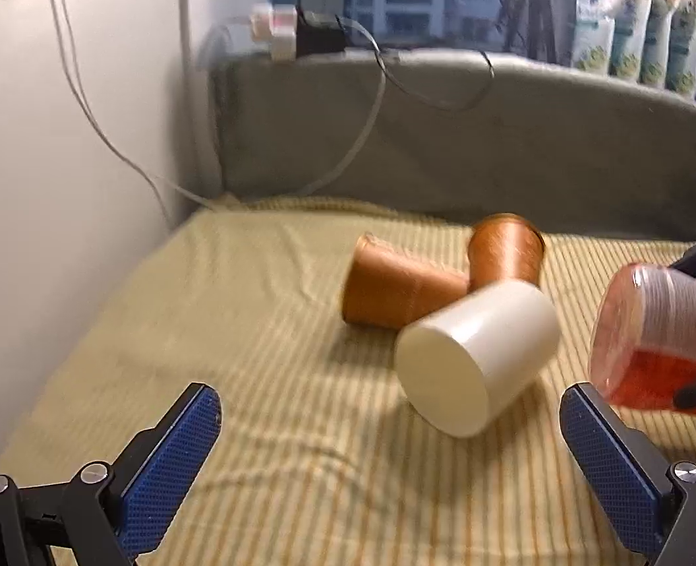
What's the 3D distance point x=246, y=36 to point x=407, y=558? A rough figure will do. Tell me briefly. My estimate is 74cm.
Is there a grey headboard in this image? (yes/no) yes
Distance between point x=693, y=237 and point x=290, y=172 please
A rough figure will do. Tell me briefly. My estimate is 61cm.
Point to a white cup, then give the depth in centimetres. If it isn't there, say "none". x=481, y=358, 20cm
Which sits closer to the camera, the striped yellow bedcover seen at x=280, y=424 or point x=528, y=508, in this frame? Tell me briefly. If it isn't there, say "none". Point x=528, y=508, by the look of it.
